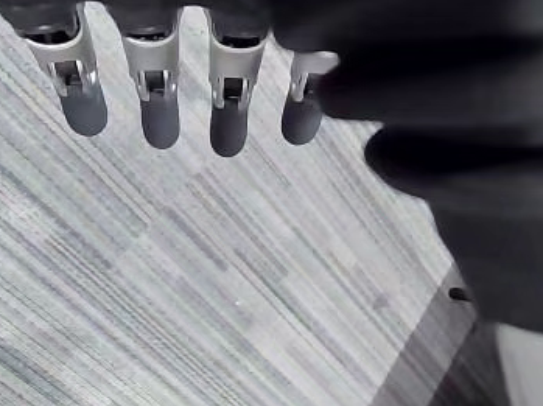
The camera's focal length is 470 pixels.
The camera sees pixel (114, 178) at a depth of 60.9 cm.
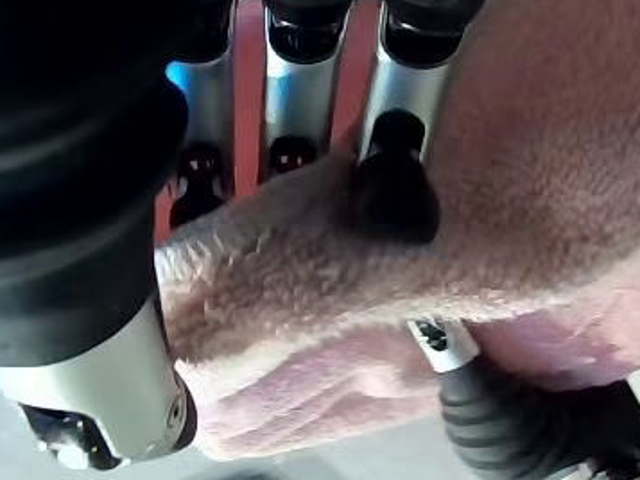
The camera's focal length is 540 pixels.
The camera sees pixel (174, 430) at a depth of 11.8 cm.
